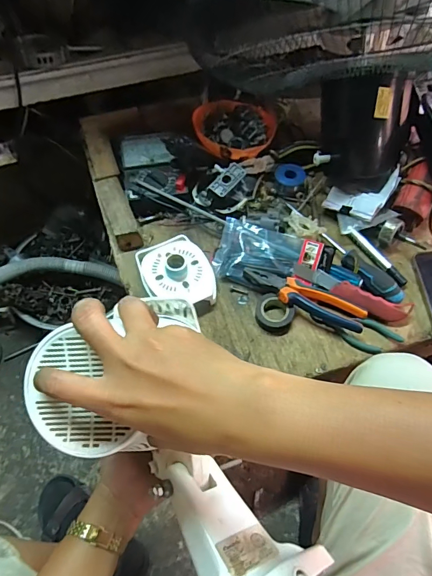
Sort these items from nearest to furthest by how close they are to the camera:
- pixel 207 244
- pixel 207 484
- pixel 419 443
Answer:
pixel 419 443 < pixel 207 484 < pixel 207 244

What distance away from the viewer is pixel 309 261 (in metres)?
0.614

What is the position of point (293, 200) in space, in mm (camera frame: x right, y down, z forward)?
(140, -151, 721)

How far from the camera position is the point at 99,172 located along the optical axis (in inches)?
28.41

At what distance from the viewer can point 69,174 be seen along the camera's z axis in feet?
3.145

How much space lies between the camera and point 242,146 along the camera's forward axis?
2.383 feet

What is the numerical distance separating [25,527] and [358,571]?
63.9cm

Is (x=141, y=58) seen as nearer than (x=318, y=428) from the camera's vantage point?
No

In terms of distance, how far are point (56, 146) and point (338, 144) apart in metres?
0.586

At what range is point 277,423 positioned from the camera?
0.201 m

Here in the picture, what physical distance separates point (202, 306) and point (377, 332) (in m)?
0.265

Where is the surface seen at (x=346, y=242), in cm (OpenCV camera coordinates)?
(22.1, -7.4, 66.7)

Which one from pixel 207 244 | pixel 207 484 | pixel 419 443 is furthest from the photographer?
pixel 207 244

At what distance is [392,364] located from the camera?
0.433m

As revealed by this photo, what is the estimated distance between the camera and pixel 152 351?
252 mm

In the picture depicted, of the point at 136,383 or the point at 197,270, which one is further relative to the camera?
the point at 197,270

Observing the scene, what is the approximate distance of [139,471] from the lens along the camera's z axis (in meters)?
0.386

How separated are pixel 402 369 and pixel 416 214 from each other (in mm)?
322

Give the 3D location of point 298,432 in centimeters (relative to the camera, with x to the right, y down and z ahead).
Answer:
(4.3, 7.5, 19.5)

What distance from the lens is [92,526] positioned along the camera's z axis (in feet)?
1.181

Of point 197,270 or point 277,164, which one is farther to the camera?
point 277,164

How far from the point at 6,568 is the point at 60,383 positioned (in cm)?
26.2

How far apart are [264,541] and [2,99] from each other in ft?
2.674
